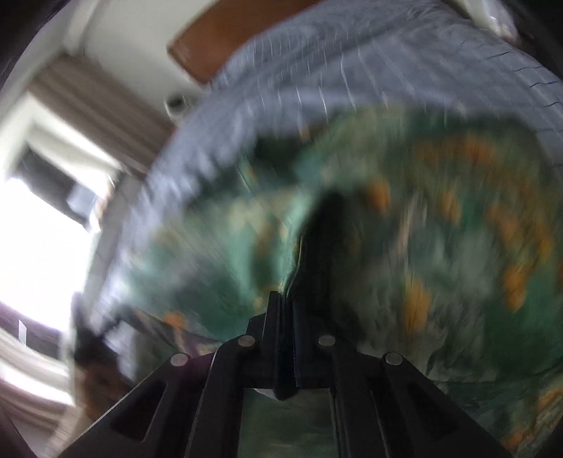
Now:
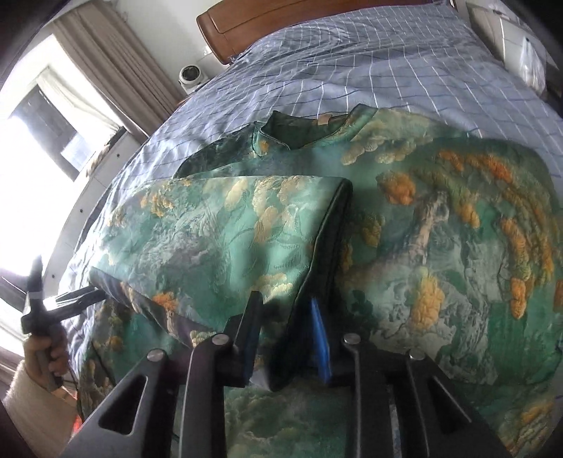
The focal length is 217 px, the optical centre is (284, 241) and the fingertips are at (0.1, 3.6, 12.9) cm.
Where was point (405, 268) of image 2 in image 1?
[387, 275]
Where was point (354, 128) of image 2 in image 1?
[331, 135]
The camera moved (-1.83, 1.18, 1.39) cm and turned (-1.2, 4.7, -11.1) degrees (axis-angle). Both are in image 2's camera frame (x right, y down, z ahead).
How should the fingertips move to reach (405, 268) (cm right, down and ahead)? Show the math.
Match in image 1: (387, 275)
Lens distortion: too large to triangulate
Estimated depth ≈ 11.1 cm
Right of the camera ≈ 7.1 cm
Down from the camera ≈ 1.6 cm
From the fingertips = (right, down, depth) - fingertips = (7.1, 1.6, 11.1) - (0.1, 3.6, 12.9) = (7.0, -2.0, -1.8) cm
Would closing now pinch that exact spot? no
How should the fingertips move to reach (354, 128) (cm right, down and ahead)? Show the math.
Match in image 1: (331, 135)
Lens distortion: too large to triangulate
Estimated depth ≈ 19.4 cm
Right of the camera ≈ 7.3 cm
Down from the camera ≈ -11.6 cm
From the fingertips = (right, down, depth) - fingertips = (7.3, -11.6, 19.4) - (0.1, 3.6, 12.9) = (7.2, -15.2, 6.5) cm
Would closing now pinch that exact spot? no
